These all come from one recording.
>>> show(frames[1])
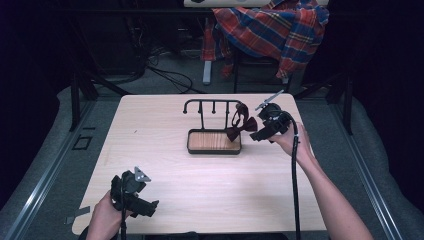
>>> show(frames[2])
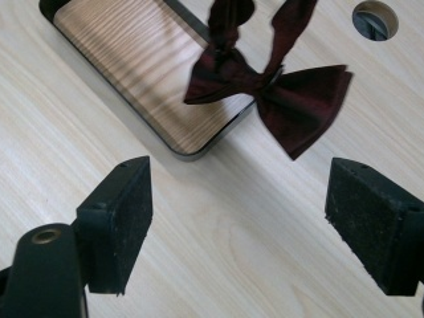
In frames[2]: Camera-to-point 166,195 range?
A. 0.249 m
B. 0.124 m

A

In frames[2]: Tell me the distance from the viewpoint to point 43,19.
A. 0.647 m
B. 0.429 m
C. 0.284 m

C

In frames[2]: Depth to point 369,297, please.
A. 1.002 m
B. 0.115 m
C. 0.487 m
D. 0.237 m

D

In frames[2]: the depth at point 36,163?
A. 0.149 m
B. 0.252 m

B

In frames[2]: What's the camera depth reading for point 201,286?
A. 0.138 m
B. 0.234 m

B

